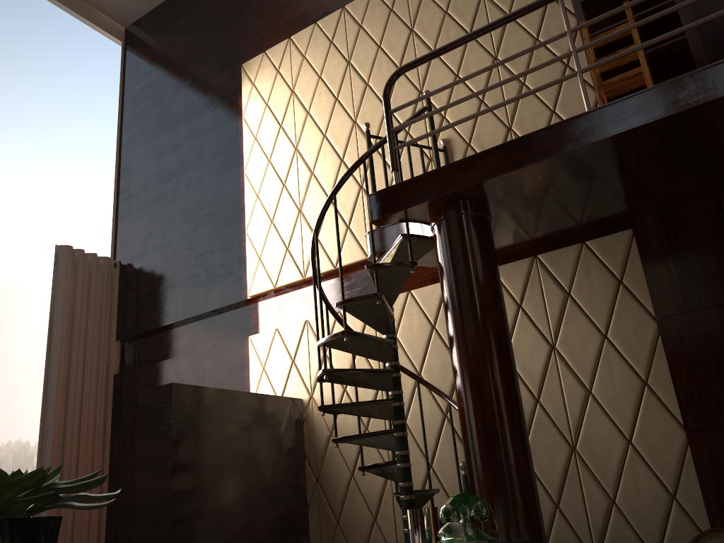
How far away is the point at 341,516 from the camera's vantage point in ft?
13.9

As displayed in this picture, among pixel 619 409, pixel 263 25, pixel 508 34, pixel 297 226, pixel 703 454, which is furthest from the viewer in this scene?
pixel 263 25

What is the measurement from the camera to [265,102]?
5726 mm

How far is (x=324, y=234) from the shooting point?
493 cm

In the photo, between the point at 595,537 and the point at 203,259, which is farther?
the point at 203,259

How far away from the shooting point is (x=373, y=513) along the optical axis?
4106 millimetres

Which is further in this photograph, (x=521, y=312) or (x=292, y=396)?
(x=292, y=396)

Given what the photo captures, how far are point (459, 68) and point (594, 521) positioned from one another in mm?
3142

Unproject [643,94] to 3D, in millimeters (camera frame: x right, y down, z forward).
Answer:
(1229, -772, 2735)

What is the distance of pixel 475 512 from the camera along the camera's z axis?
1.62 meters

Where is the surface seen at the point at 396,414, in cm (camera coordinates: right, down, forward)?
(20, 81, 353)

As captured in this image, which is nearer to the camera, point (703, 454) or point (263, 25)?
point (703, 454)

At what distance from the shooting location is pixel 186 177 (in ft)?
20.1

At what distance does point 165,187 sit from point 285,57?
178 cm

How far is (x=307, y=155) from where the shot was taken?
5243mm

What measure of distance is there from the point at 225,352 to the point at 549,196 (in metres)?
3.08

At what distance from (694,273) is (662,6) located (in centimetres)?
158

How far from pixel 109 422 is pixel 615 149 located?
498cm

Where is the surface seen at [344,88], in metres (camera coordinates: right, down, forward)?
(-0.14, -1.52, 5.21)

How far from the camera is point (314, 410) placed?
4565 millimetres

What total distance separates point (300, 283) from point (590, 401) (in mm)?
2411

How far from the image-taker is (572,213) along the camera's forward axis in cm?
352

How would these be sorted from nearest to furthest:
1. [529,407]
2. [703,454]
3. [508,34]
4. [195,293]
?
1. [703,454]
2. [529,407]
3. [508,34]
4. [195,293]
